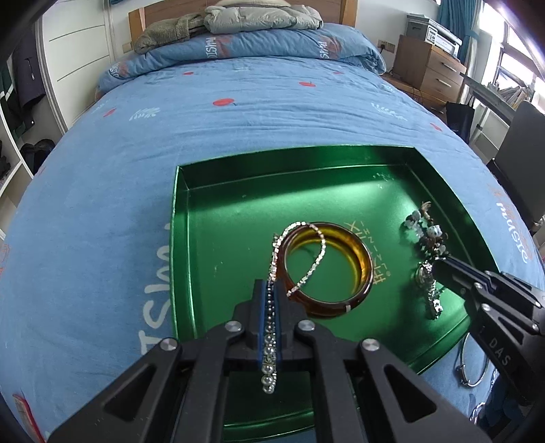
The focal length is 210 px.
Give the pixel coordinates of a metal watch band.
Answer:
(429, 286)

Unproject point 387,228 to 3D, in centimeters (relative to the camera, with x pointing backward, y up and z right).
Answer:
(-18.3, 0.1, 11.5)

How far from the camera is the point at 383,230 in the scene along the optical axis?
7.17 inches

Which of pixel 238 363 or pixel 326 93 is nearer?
pixel 238 363

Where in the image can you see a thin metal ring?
[471, 367]

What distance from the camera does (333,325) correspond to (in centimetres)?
13.3

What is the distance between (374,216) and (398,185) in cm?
7.6

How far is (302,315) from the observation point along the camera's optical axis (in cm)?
9.0

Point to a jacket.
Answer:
[258, 17]

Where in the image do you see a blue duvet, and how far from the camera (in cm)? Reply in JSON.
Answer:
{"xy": [238, 112], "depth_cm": 31.5}

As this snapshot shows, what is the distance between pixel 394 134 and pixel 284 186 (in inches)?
11.08

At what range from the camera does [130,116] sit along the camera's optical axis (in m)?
0.347

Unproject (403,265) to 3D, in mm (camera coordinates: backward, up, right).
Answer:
(-160, -33, 121)

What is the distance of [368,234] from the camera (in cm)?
17.8

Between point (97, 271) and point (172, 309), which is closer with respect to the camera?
point (172, 309)

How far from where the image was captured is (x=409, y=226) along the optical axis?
0.178 meters

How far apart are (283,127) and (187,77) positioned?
20.32 inches

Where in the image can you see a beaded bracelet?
(429, 238)

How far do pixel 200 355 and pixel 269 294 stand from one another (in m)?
0.056

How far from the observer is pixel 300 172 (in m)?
0.219

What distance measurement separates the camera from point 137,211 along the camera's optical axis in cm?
18.8

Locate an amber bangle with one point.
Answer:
(360, 262)
